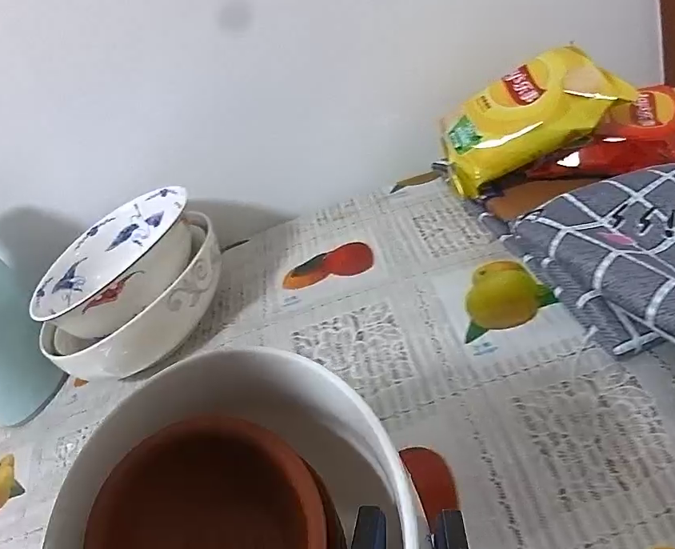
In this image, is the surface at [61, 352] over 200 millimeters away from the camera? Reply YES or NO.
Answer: YES
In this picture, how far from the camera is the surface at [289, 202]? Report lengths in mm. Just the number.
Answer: 545
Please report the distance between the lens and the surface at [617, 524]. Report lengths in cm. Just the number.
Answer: 18.7
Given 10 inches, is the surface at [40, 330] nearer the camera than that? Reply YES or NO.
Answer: NO
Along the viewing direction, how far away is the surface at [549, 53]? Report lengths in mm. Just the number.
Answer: 396
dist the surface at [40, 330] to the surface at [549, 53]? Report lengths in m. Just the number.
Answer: 0.562
